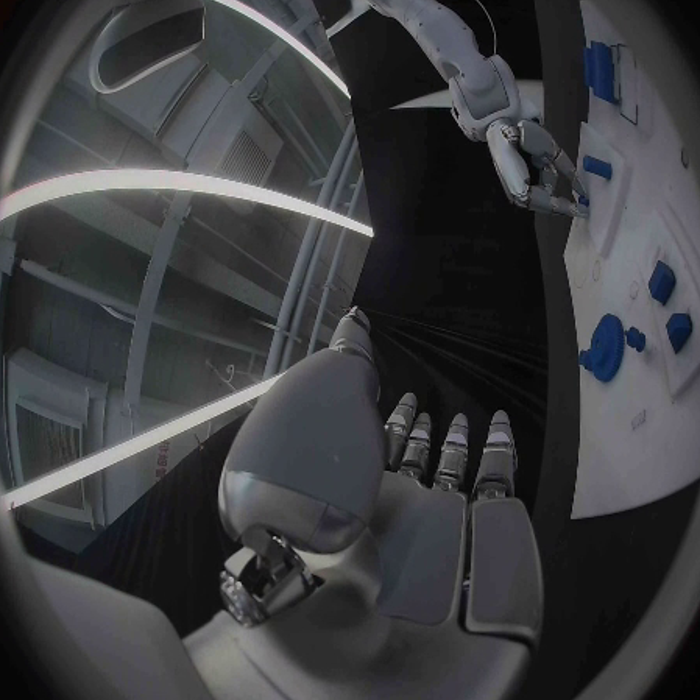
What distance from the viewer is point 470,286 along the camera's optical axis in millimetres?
1195

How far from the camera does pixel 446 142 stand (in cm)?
94.7

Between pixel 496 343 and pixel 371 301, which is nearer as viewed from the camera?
pixel 496 343

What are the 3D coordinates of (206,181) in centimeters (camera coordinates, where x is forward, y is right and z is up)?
(106.0, -98.1, 90.9)

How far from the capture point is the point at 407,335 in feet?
4.297

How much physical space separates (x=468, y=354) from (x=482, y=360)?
0.281ft

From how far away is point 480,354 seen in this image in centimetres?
104.1

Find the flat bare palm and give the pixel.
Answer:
(431,549)

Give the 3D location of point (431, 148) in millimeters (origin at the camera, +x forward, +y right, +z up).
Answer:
(1034, 507, 1018)

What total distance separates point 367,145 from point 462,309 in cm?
115.3

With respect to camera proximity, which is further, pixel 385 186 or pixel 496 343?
pixel 385 186

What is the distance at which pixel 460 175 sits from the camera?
40.89 inches

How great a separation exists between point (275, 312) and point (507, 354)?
236.0cm

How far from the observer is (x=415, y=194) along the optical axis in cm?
133.1

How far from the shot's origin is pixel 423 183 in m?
1.232

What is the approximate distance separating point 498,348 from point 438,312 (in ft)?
1.369

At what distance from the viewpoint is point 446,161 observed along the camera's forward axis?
40.57 inches
